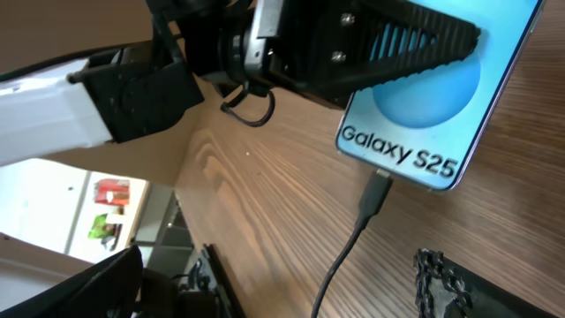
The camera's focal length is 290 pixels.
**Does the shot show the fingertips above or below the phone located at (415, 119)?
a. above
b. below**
b. below

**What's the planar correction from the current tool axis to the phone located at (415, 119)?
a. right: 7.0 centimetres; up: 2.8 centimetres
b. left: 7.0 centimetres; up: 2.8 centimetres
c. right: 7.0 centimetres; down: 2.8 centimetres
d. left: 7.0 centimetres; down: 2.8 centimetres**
a. right: 7.0 centimetres; up: 2.8 centimetres

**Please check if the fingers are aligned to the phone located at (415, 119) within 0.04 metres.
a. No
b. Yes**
a. No

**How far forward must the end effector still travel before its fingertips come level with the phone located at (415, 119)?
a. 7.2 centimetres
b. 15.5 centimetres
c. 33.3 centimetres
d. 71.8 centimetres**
a. 7.2 centimetres

